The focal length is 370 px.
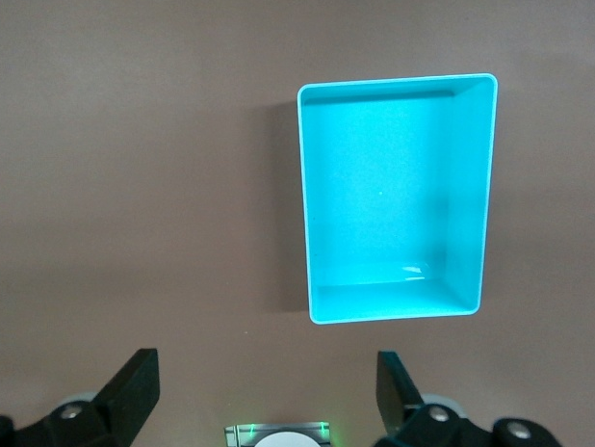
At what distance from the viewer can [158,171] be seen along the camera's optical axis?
22.18 inches

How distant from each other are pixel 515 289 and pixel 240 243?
46.5cm

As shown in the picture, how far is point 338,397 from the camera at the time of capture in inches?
26.62

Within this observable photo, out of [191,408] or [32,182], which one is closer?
[32,182]

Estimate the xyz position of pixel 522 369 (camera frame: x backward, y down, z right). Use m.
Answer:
(-0.665, 0.262, 0.404)

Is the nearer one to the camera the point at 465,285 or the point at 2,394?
the point at 465,285

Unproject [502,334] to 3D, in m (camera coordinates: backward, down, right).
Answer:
(-0.645, 0.194, 0.356)

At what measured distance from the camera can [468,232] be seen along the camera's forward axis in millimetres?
533

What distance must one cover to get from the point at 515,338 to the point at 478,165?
1.140ft

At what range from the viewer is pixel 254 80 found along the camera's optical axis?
1.741ft

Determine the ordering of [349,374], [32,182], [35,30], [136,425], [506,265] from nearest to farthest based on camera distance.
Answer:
[136,425]
[35,30]
[32,182]
[506,265]
[349,374]

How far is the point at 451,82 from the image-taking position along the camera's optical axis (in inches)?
18.83

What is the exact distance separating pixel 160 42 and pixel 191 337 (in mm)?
466

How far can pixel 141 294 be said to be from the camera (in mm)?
617

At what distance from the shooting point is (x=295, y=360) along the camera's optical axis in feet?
2.147

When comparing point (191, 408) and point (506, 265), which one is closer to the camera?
point (506, 265)

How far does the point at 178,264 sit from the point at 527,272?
0.574 metres

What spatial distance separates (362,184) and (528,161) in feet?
0.837

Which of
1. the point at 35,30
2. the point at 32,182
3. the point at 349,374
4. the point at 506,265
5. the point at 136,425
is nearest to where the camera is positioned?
the point at 136,425

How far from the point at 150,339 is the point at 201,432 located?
0.696ft

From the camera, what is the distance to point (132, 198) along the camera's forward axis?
1.882 feet

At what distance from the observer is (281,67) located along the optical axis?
527 mm

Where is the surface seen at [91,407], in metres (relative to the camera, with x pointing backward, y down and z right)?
(-0.110, 0.055, -0.062)
